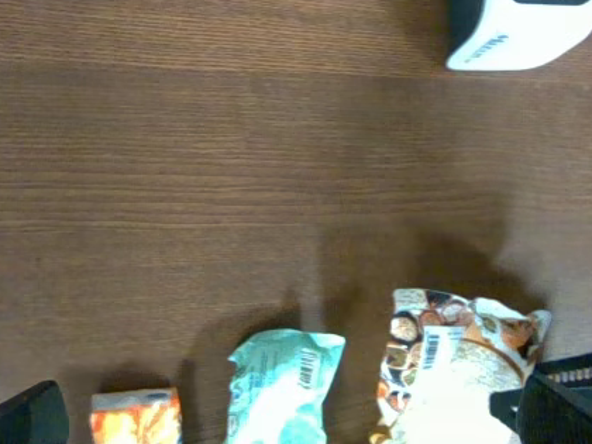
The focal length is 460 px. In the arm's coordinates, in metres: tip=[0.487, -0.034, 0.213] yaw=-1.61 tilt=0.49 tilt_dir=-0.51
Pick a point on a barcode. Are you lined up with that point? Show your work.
Barcode: pixel (309, 355)
Spot straight below the gripper: (217, 284)
Gap right in the image ≈ 0.054 m
Gap up in the image ≈ -0.042 m
Image right, in the arm's axes = (cos(yaw), sin(yaw)) = (cos(-1.61), sin(-1.61)) = (-0.039, -0.999)
Image up, in the arm's axes = (-sin(yaw), cos(yaw)) = (0.999, -0.039)
Move = gap right × image right + gap up × image up = 0.054 × (-0.039, -0.999) + (-0.042) × (0.999, -0.039) = (-0.044, -0.052) m
New position = tip + move = (0.487, -0.034) + (-0.044, -0.052) = (0.443, -0.086) m
Distance to move = √((-0.044)² + (-0.052)²) = 0.068 m
Lined up (within 0.02 m)? 0.068 ≥ 0.02, so no
